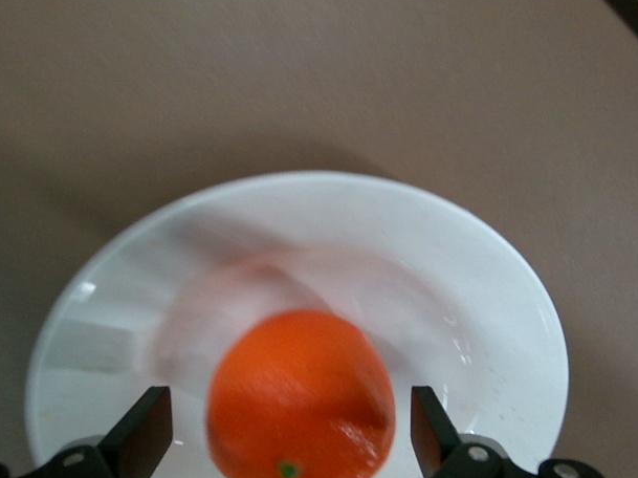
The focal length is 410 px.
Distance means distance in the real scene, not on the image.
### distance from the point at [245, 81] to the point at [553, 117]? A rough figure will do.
13 cm

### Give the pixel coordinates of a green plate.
not found

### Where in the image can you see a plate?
[399, 246]

